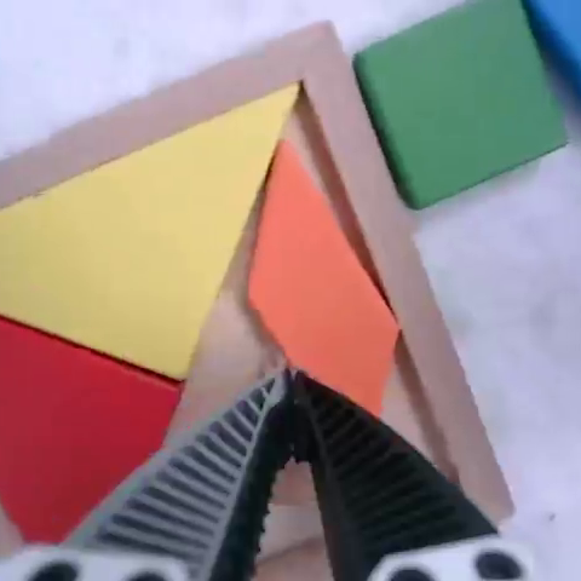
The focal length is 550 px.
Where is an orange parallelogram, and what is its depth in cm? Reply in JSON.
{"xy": [317, 301], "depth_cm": 11.9}
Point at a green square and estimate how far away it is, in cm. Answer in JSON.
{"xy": [456, 98], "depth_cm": 10.9}
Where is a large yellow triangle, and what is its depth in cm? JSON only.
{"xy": [128, 241], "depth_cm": 11.3}
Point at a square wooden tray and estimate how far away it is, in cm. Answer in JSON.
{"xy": [420, 315], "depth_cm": 12.0}
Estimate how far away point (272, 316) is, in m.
0.119
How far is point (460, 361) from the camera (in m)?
0.127
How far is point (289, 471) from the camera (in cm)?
13.0
